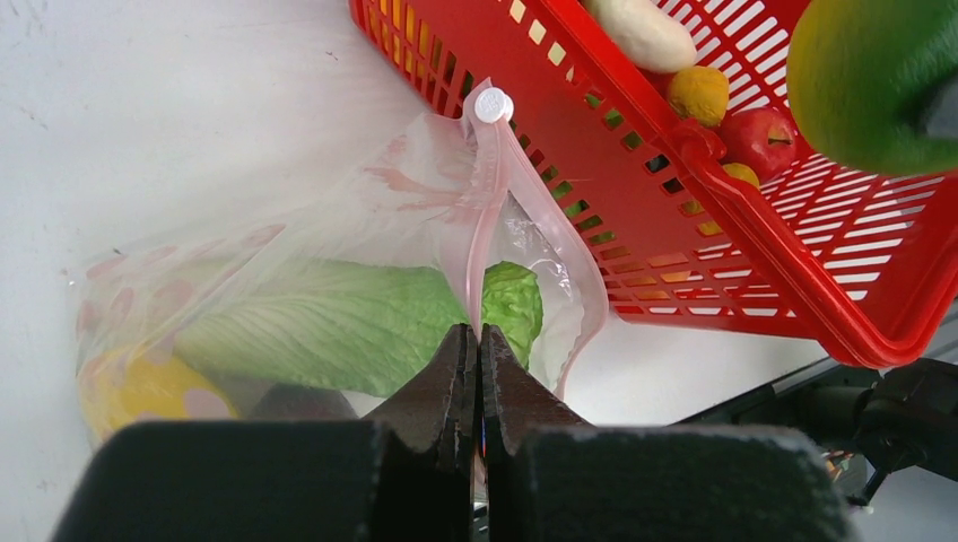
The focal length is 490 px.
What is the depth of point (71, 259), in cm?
34.5
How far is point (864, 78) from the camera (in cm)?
13.7
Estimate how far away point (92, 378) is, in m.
0.322
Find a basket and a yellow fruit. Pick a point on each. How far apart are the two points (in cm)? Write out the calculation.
Basket: at (803, 259), depth ≈ 21.4 cm
Yellow fruit: at (696, 95), depth ≈ 45.3 cm
Difference across the image ≈ 16.6 cm
Depth difference = 45.3 - 21.4 = 23.9 cm
Distance = sqrt(difference across the image^2 + depth difference^2) = sqrt(16.6^2 + 23.9^2) = 29.1 cm
